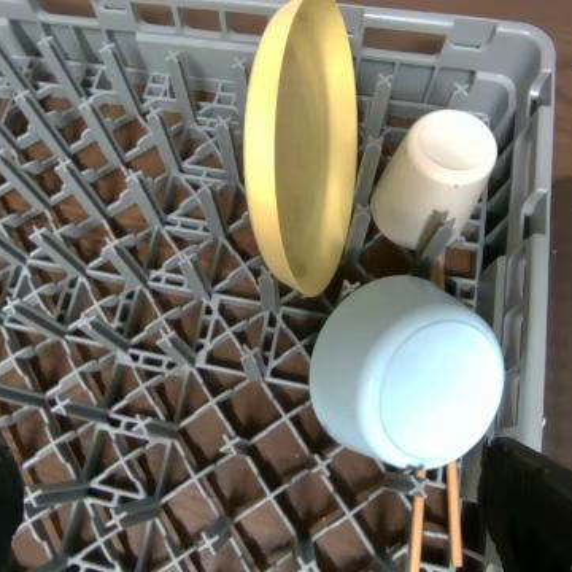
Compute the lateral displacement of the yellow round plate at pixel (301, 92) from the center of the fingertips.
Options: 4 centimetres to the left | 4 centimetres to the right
4 centimetres to the right
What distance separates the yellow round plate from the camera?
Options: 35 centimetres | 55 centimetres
35 centimetres
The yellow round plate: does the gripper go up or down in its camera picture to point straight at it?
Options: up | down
up
